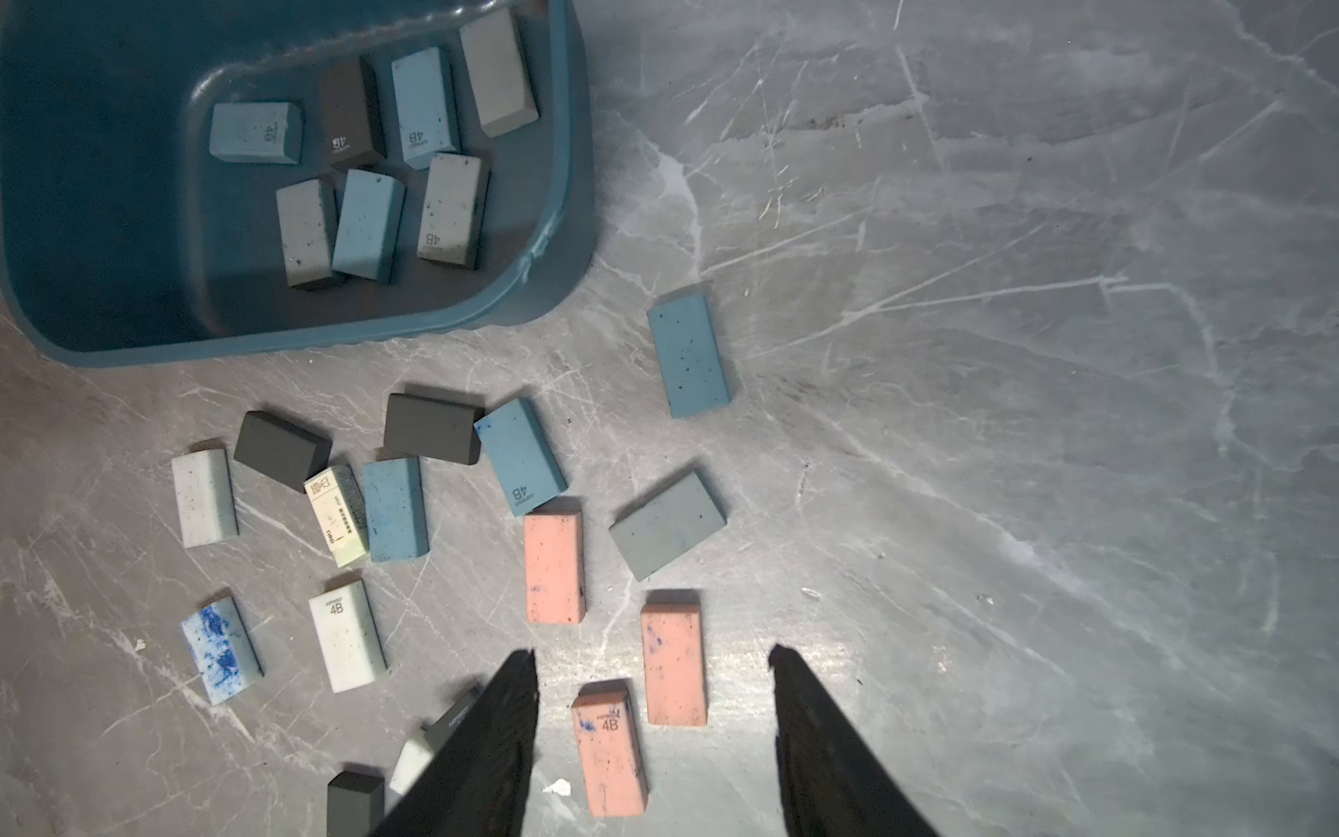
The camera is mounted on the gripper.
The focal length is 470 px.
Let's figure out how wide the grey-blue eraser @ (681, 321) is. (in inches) ~1.0 inches
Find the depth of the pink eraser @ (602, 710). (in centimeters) ~20.1 centimeters
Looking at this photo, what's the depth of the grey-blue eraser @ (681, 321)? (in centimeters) ~19.5 centimeters
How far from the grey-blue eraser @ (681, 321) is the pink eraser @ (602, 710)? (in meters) ~0.158 meters
